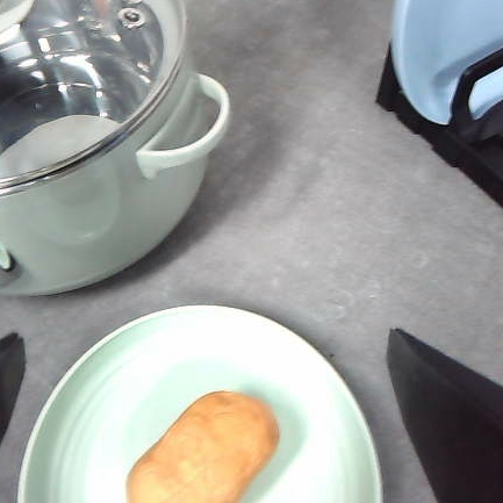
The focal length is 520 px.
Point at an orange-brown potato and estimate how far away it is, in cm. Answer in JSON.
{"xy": [202, 451], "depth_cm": 27.0}
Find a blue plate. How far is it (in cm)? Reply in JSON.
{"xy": [475, 5], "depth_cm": 39.3}
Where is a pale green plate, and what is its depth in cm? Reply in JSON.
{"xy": [116, 387], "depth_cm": 33.8}
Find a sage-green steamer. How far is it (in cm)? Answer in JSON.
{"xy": [93, 218], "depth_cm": 31.4}
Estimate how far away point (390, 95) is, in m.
0.45
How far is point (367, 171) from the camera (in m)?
0.43
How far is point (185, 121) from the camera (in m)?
0.33
